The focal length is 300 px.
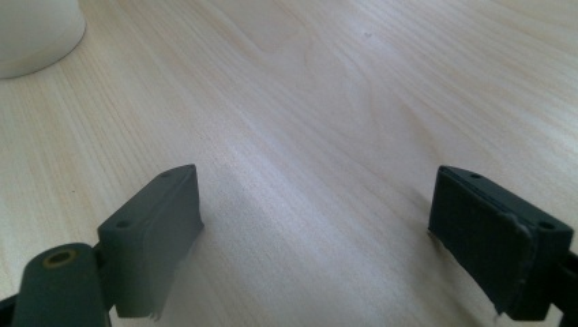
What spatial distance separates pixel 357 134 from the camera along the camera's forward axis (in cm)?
12.4

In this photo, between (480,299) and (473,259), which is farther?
(480,299)

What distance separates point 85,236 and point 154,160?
3.6 centimetres

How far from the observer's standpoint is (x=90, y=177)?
114mm

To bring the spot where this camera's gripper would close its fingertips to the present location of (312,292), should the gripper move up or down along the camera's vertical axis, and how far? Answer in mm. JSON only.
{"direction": "down", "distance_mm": 35}

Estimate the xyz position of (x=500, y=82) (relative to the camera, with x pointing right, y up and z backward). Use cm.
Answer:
(9.9, 3.7, -13.6)

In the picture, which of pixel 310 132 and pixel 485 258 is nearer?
pixel 485 258

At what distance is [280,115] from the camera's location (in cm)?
12.8

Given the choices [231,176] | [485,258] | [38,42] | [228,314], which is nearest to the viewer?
[485,258]

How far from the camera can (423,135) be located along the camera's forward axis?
0.12 meters

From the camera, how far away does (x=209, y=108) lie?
130 mm

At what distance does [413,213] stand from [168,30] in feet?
0.48

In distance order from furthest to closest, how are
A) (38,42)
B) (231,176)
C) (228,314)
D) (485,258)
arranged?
1. (38,42)
2. (231,176)
3. (228,314)
4. (485,258)

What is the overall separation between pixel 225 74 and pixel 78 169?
0.07 m

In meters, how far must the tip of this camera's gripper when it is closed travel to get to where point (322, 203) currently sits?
0.01

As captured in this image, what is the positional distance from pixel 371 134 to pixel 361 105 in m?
0.01

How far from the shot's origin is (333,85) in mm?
136

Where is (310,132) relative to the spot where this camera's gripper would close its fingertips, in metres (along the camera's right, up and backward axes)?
(0.000, 0.019, -0.012)

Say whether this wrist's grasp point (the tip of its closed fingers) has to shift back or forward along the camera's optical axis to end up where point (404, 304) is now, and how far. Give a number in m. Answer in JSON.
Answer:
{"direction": "back", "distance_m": 0.019}

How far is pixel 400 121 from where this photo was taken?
0.415 feet

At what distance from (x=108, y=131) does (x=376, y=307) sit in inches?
4.87

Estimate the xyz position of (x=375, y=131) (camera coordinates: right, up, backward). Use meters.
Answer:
(0.036, 0.013, -0.124)

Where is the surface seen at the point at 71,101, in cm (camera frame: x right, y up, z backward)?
(-9.7, 2.8, -13.2)

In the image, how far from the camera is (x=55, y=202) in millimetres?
109

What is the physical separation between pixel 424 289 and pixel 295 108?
0.277ft

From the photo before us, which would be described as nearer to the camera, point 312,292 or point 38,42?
point 312,292

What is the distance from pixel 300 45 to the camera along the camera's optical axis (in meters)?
0.15
